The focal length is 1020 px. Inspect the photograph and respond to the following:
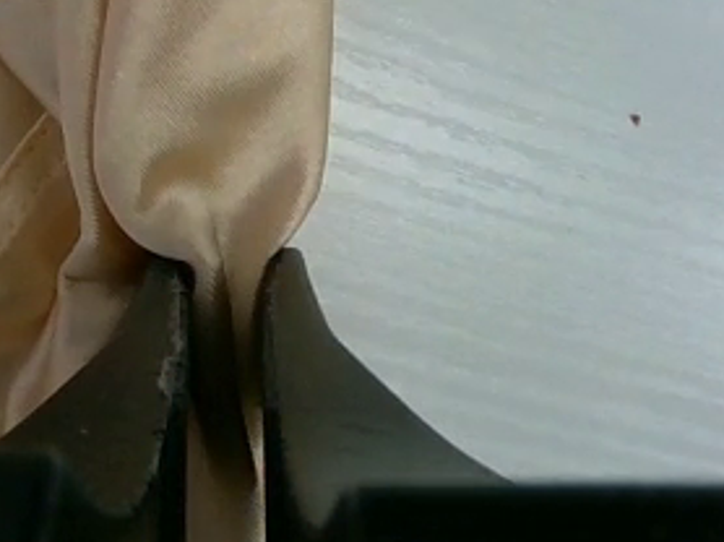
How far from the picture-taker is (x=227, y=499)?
0.137 metres

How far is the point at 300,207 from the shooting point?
0.480 ft

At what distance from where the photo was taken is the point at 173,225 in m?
0.132

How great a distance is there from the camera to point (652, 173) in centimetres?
19.0

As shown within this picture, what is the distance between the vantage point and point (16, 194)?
5.66 inches

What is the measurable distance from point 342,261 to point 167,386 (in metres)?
0.073

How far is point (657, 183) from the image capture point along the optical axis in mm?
191

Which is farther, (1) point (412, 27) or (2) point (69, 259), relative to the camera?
(1) point (412, 27)

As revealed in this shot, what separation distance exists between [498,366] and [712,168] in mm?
56

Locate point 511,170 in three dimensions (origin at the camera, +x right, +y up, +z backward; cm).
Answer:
(2.5, 1.8, -17.9)

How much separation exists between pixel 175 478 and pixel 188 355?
0.067ft

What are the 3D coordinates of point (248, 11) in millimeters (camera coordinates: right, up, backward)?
(-16, 36, -137)

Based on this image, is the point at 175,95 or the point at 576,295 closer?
the point at 175,95

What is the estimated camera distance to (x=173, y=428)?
0.310 ft

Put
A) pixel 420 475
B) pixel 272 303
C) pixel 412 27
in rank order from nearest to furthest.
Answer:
pixel 420 475
pixel 272 303
pixel 412 27

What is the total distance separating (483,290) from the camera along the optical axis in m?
0.179

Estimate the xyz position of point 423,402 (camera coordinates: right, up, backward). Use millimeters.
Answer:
(10, -21, -176)

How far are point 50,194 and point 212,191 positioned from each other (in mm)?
27

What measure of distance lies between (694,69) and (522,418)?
0.071 metres

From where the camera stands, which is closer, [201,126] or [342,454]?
[342,454]

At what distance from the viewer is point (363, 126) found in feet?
0.552

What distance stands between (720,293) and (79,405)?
139 mm

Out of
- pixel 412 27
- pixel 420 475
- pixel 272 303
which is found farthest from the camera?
pixel 412 27
